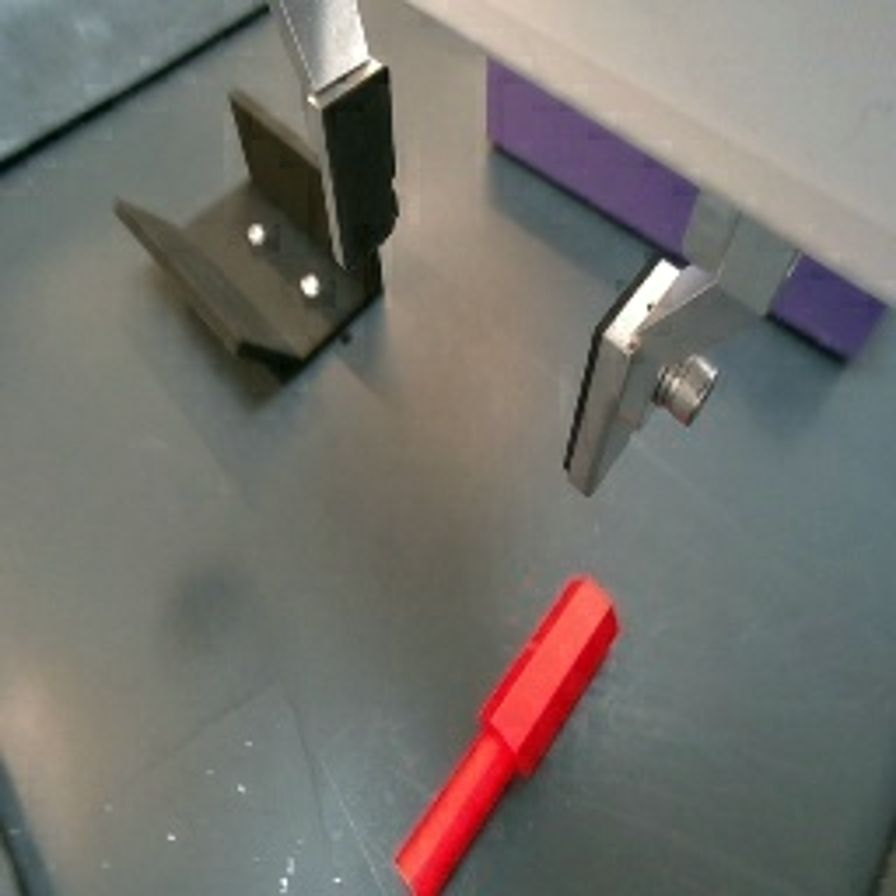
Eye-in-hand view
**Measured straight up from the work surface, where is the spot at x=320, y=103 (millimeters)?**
133 millimetres

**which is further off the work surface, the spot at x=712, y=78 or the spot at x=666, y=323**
the spot at x=712, y=78

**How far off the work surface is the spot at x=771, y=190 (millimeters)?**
173 millimetres

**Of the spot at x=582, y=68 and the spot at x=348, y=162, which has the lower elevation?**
the spot at x=348, y=162

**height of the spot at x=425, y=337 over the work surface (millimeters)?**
0 millimetres

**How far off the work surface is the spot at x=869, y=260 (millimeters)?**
172 millimetres

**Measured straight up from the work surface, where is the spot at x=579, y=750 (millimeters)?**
0 millimetres

